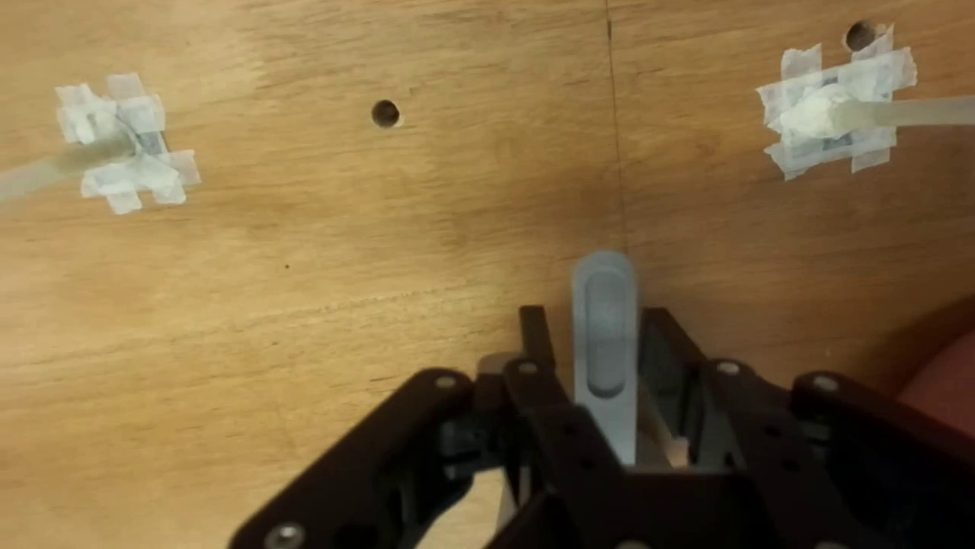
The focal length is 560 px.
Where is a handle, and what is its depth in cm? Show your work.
Position in the image: (606, 343)
Edge pixels: (572, 359), (637, 357)
Apparent span = sqrt((637 - 572)^2 + (359 - 357)^2) = 65 px
True span: about 1.9 cm
Depth = focal length * true span / apparent span = 560 * 1.9 / 65 = 16.4 cm
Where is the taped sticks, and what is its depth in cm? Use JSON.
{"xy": [906, 115], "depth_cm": 15.8}
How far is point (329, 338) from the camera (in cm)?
23.9
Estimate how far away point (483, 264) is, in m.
0.22
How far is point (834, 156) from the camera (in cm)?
19.8
